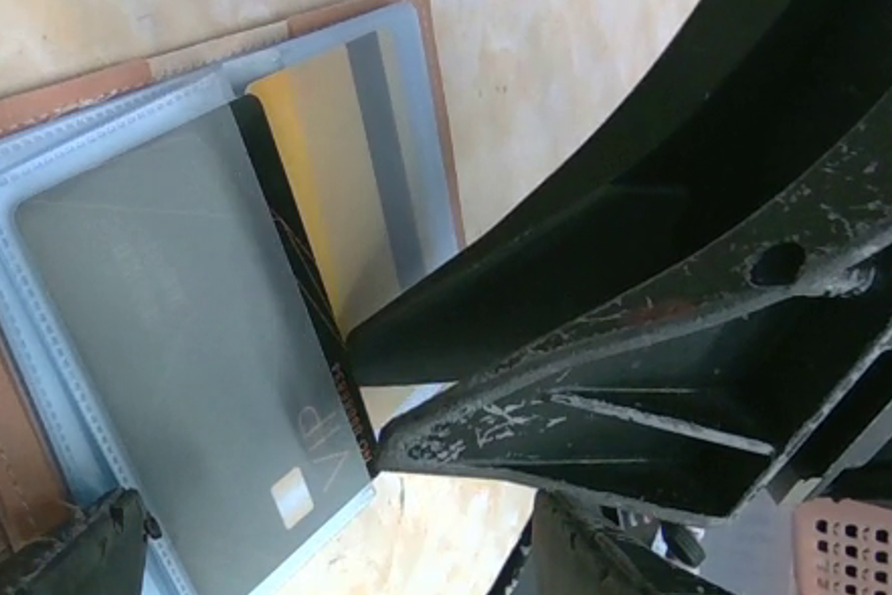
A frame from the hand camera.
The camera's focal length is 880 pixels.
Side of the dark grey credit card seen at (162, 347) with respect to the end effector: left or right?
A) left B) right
A
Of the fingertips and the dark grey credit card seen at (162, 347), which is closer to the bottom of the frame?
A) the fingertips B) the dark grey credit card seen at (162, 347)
A
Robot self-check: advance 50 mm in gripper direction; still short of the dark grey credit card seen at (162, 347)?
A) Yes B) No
B
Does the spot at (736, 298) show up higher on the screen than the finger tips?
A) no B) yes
B
